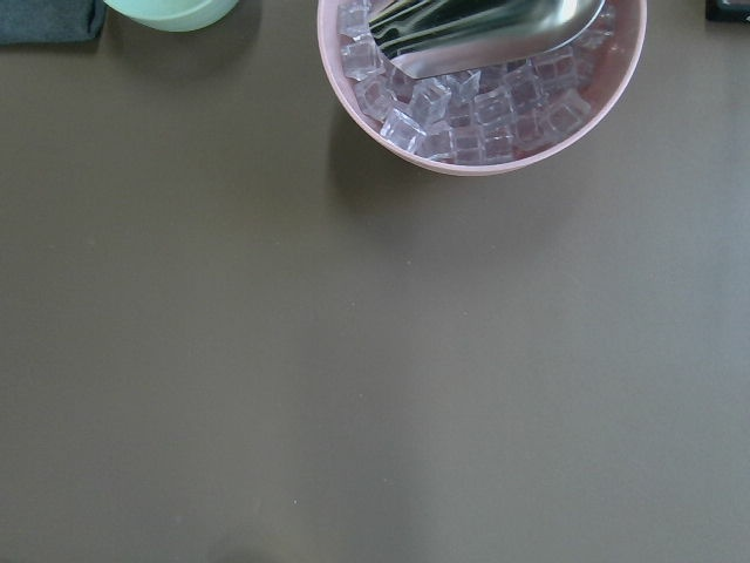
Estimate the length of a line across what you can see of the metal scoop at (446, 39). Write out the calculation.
Actual span: about 12.2 cm
Endpoints: (374, 39), (572, 39)
Apparent span = 572 - 374 = 198 px
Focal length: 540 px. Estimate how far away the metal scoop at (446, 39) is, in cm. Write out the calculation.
Depth = focal length * actual span / apparent span = 540 * 12.2 / 198 = 33.3 cm
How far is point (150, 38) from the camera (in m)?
0.456
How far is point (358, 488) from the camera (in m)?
0.406
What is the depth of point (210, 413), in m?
0.423
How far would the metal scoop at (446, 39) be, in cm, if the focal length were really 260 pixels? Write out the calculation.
Depth = focal length * actual span / apparent span = 260 * 12.2 / 198 = 16.0 cm
